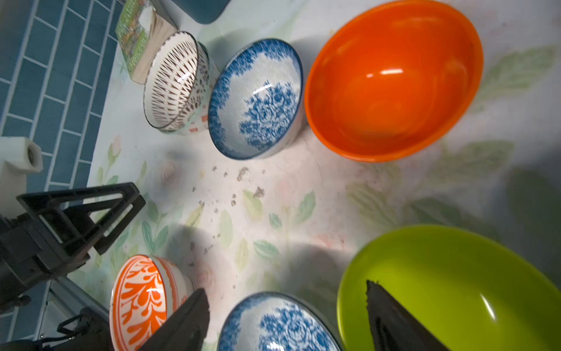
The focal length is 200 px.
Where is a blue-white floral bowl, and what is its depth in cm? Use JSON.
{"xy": [256, 108], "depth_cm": 24.8}
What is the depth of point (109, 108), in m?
0.49
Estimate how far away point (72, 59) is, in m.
0.49
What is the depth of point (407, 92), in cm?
17.0
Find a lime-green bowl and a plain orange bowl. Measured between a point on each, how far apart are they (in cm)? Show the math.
Lime-green bowl: at (474, 293), depth ≈ 14.2 cm
Plain orange bowl: at (394, 78), depth ≈ 17.4 cm
Offset across the image ≈ 16.5 cm
Depth offset = 17.4 - 14.2 = 3.2 cm
Straight-line distance = sqrt(offset across the image^2 + depth offset^2) = sqrt(16.5^2 + 3.2^2) = 16.8 cm
